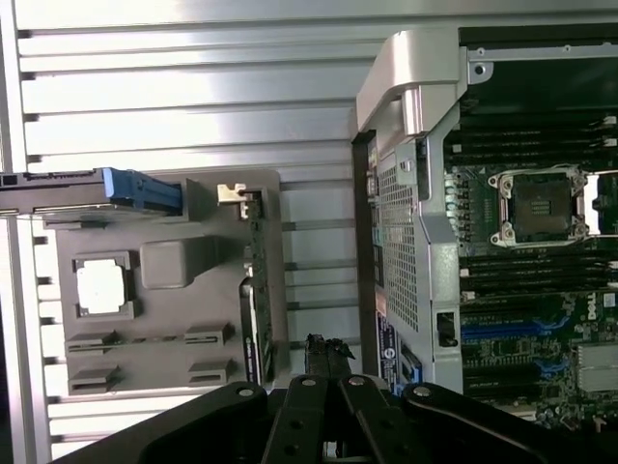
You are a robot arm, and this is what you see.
- the point at (36, 249) range from camera: 37.2 cm
- foreground pick, the point at (389, 438) vs the point at (175, 196): The point at (389, 438)
- depth of the point at (24, 298): 37.2 cm
